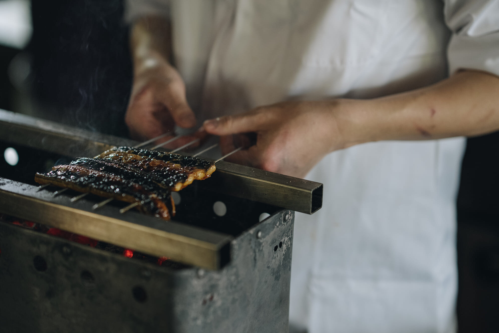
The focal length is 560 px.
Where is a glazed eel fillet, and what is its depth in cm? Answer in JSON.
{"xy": [132, 177], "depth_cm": 72.3}
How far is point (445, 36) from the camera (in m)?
0.966
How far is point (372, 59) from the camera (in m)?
0.959
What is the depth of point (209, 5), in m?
1.040
